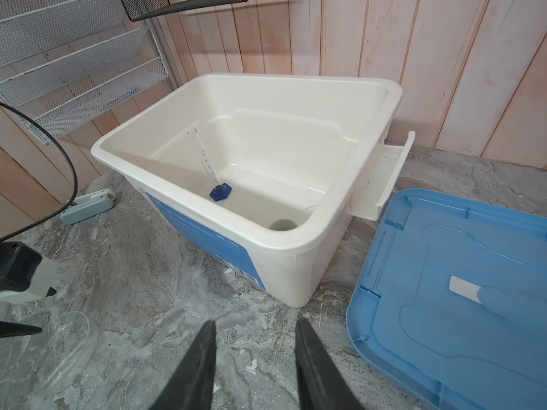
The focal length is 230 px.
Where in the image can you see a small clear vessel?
[284,224]

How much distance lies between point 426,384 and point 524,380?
0.077m

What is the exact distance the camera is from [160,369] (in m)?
0.264

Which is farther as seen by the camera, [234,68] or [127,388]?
[234,68]

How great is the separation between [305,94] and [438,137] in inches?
10.43

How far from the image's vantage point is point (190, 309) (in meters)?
0.305

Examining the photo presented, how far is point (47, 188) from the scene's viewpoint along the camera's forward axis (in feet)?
1.778

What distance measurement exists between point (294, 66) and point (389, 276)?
419 millimetres

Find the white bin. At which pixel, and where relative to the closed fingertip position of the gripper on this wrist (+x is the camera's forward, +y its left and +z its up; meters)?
[226, 227], offset (0.066, 0.025, 0.034)

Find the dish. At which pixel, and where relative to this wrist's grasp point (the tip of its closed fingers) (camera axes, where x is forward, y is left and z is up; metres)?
[63, 347], offset (0.198, 0.279, -0.136)

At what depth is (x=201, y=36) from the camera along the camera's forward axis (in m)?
0.569

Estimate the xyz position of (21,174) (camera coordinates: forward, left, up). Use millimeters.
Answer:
(494, 603, 69)

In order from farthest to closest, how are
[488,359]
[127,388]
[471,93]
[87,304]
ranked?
1. [471,93]
2. [87,304]
3. [127,388]
4. [488,359]

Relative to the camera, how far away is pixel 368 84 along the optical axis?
268mm

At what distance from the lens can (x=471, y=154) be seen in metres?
0.413

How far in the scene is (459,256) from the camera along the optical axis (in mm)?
298

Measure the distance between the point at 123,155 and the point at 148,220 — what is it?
15.1 cm

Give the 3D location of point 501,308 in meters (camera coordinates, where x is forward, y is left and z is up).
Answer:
(0.258, -0.232, -0.099)

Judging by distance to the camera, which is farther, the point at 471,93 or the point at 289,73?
the point at 289,73

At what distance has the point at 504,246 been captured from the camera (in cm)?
30.0

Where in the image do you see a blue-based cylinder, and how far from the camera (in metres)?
(207,163), 0.448 metres
